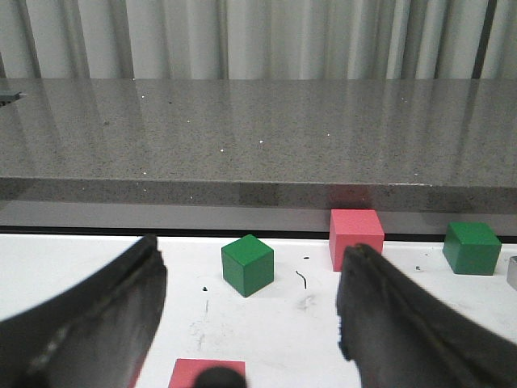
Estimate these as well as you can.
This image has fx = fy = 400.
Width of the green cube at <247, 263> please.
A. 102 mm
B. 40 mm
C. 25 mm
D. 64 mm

D.

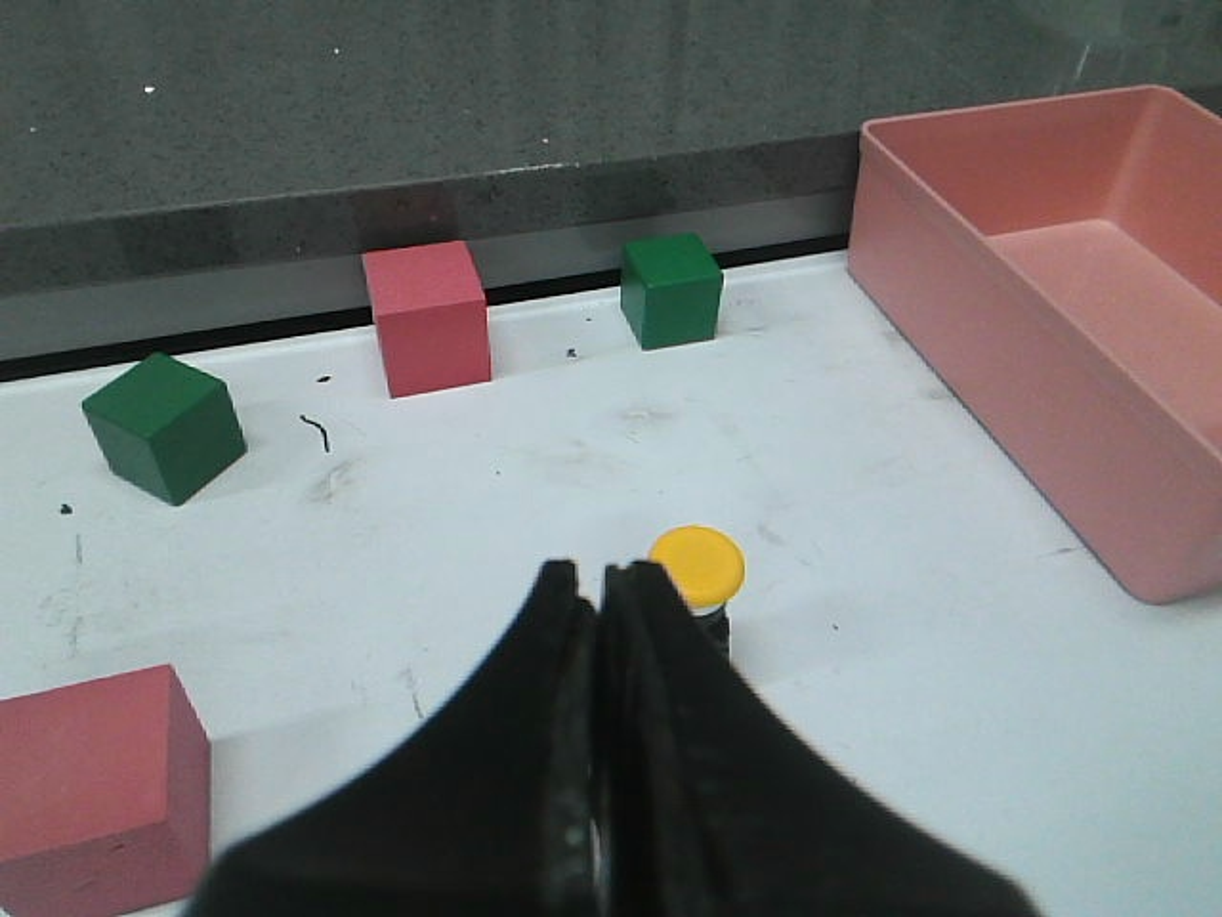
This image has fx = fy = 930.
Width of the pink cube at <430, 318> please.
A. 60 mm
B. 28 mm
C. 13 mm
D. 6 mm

A.

